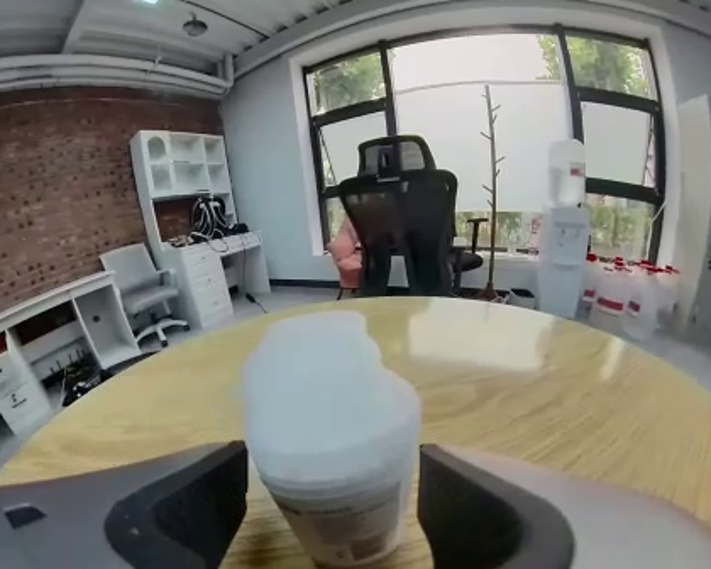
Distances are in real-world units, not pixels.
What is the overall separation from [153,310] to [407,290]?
2.32 m

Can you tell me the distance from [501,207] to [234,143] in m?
3.13

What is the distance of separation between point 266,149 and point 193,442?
3.26 metres

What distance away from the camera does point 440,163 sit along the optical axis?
95.91 inches

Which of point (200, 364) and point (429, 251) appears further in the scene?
point (429, 251)

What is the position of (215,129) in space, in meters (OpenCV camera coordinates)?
(-1.715, -2.048, 2.788)

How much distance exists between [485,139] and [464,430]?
279.9 centimetres

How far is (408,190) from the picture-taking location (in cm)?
105.1

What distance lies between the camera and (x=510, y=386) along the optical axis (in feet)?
0.53

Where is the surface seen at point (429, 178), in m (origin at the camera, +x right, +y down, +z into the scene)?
(0.298, -0.428, 1.006)

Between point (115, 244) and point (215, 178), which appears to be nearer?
point (115, 244)

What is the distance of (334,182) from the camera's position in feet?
9.71

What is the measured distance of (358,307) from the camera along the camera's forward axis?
1.050 feet

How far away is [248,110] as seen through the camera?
105.99 inches

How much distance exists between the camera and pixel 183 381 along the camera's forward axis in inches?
7.59

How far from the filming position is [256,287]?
2.92 m

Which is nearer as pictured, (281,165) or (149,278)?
(149,278)

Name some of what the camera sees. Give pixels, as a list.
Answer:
- upright cotton swab container [330, 415]
